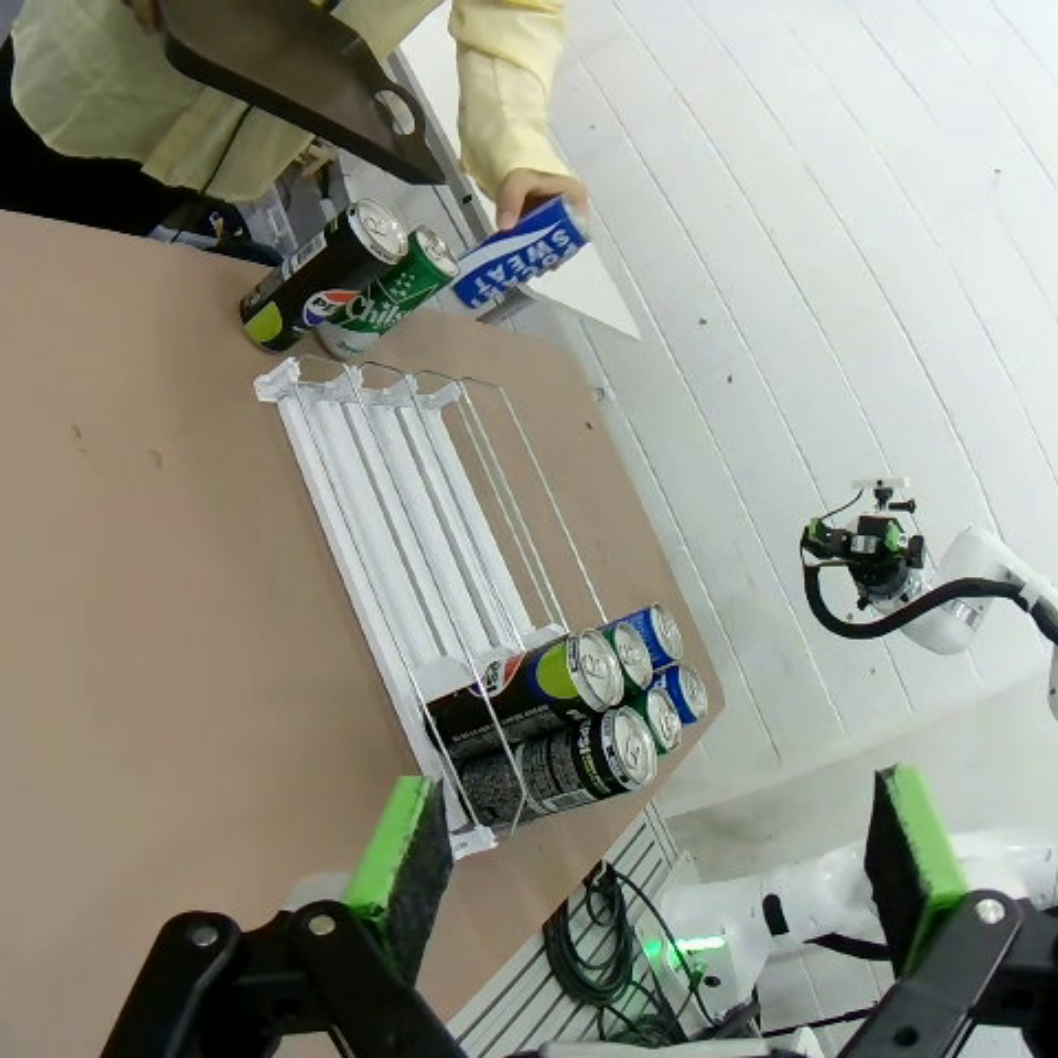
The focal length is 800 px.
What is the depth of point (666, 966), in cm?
92.4
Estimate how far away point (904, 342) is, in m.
1.75
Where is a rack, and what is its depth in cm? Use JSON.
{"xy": [406, 479], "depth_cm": 66.9}
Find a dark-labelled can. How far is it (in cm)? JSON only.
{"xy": [549, 688], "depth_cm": 49.7}
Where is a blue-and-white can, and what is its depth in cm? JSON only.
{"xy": [514, 254], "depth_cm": 67.7}
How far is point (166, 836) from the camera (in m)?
0.36
